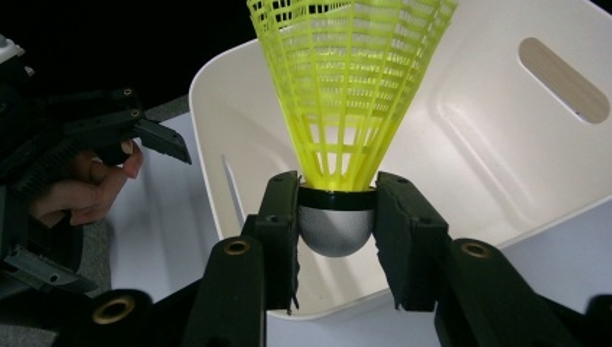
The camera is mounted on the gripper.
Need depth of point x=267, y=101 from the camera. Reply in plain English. Around 26.3 cm.
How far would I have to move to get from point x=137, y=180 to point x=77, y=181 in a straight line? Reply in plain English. Around 12.3 cm.
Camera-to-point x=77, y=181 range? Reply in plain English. Around 23.1 cm.
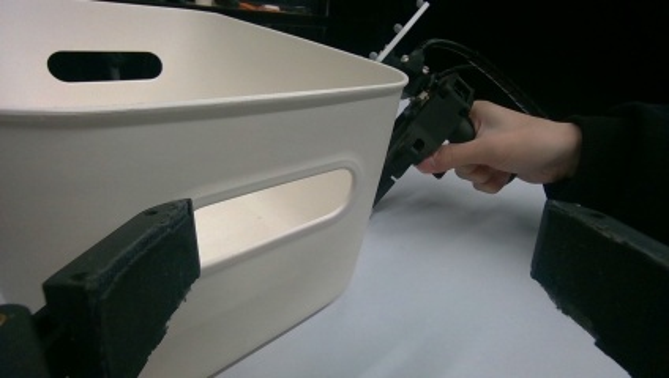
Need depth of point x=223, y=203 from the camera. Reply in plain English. Around 30.8 cm.
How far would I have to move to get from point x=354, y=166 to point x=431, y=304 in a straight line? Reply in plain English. Around 13.2 cm.
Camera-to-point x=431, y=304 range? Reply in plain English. Around 24.0 cm.
